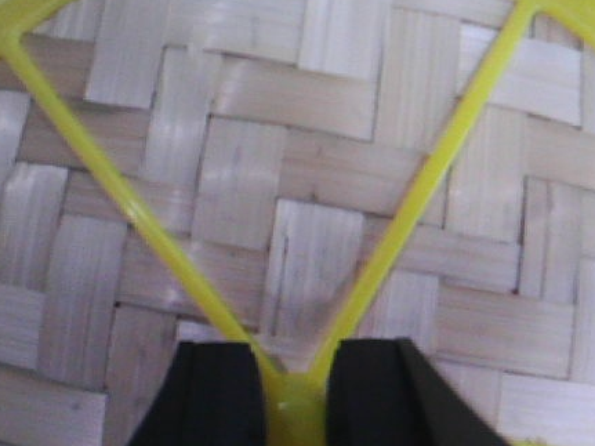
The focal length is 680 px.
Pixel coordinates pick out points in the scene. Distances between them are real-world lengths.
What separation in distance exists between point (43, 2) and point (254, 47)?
45 millimetres

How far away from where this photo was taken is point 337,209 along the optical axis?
13.5cm

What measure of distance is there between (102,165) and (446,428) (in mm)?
85

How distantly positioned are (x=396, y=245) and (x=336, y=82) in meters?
0.036

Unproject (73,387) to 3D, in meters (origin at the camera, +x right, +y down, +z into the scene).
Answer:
(-0.045, 0.033, 0.137)

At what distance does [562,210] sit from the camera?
143 mm

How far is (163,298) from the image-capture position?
134 millimetres

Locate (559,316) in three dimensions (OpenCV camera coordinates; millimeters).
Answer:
(54, 19, 142)

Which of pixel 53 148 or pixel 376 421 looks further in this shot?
pixel 53 148

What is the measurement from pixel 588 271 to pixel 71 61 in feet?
0.380

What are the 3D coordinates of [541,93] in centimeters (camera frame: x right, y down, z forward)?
(5.1, -2.7, 14.4)

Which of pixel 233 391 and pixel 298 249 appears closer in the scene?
pixel 233 391

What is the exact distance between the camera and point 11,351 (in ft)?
0.455

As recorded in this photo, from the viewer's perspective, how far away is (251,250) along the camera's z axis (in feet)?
0.440

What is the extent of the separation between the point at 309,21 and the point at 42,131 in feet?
0.196

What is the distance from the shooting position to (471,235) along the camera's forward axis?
0.138m

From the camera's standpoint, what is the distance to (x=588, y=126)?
14.6 centimetres

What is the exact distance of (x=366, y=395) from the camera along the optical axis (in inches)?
4.00

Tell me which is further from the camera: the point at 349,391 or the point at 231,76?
the point at 231,76

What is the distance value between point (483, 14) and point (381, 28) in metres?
0.022

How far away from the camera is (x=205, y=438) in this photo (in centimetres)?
8.8
